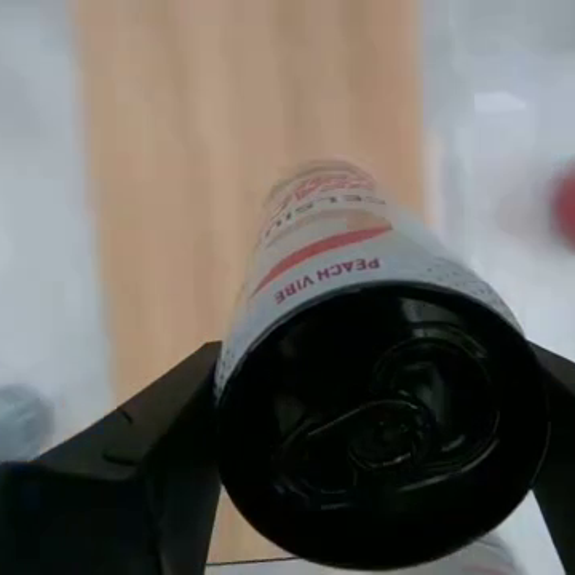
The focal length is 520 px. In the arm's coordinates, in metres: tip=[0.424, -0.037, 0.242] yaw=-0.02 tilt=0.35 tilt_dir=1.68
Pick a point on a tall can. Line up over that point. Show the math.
Tall can: at (382, 409)
Going straight down, the gripper lands at: (373, 374)
Gap right in the picture ≈ 0.000 m
Gap up in the picture ≈ -0.001 m
Picture right, in the arm's axes = (cos(yaw), sin(yaw)) = (cos(-0.02), sin(-0.02)) = (1.000, -0.020)
Picture up, in the arm's axes = (-sin(yaw), cos(yaw)) = (0.020, 1.000)
Move = gap right × picture right + gap up × picture up = 0.000 × (1.000, -0.020) + (-0.001) × (0.020, 1.000) = (0.000, -0.001) m
Goal = tip + move = (0.424, -0.037) + (0.000, -0.001) = (0.424, -0.038) m
Length of the move = √(0.000² + (-0.001)²) = 0.001 m
Lined up before the move (within 0.02 m)? 0.001 < 0.02, so yes
